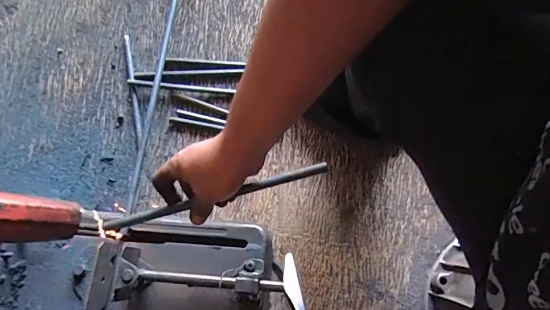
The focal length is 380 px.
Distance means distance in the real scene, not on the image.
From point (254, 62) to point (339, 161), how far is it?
1.460ft

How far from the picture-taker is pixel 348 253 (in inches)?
26.95

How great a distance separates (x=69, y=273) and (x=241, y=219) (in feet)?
0.952

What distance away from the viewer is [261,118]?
14.05 inches

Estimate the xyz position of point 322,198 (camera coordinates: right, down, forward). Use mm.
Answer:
(89, 81, 714)

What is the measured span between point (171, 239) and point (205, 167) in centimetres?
30.5

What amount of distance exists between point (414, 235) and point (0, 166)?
79.9cm

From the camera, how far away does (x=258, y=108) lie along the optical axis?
1.147ft

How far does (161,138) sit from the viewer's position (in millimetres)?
762

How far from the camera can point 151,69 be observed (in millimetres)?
812

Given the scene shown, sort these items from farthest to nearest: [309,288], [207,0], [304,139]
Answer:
[207,0] → [304,139] → [309,288]

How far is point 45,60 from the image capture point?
822 mm

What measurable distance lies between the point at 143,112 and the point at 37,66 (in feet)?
0.852

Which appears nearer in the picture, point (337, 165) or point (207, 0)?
point (337, 165)

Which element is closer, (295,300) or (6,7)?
(295,300)

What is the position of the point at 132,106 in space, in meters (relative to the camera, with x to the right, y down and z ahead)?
(-0.284, -0.098, 0.779)

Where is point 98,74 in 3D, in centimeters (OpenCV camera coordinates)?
(-36.6, -16.6, 80.8)

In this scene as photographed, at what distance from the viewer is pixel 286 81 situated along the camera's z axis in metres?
0.330

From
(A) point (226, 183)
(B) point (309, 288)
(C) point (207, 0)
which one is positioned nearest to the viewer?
(A) point (226, 183)

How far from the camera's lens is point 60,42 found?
830mm

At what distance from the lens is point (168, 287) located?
0.613m

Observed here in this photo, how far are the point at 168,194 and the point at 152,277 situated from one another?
20.6cm
